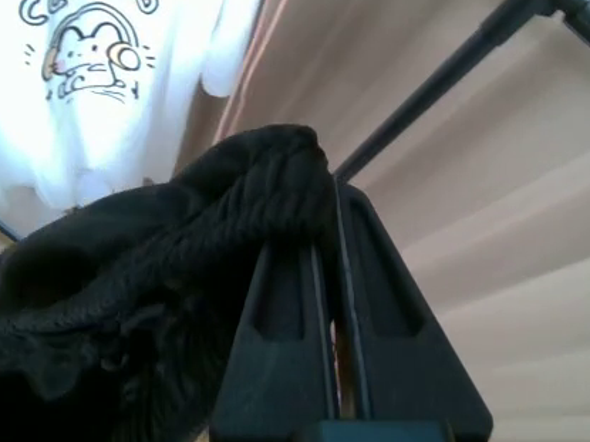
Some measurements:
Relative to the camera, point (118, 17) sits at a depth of 58.7cm.
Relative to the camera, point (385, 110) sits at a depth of 66.6cm.
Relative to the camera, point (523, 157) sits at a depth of 62.0cm.
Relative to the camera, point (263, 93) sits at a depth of 80.5cm.
